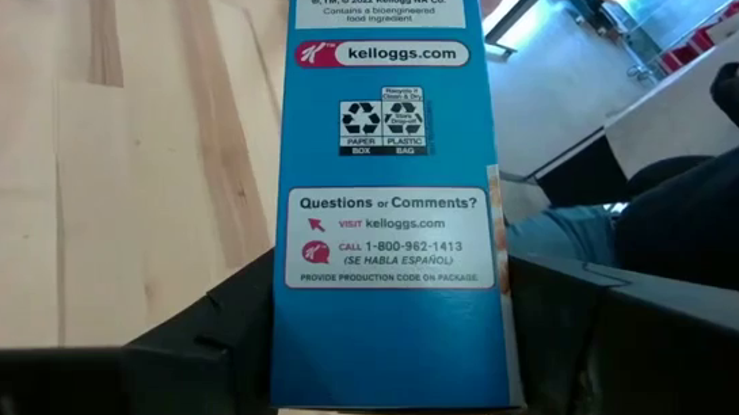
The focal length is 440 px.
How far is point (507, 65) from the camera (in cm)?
298.8
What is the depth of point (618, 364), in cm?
5.3
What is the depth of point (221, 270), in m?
0.29
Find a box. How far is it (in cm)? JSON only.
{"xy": [393, 341], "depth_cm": 7.4}
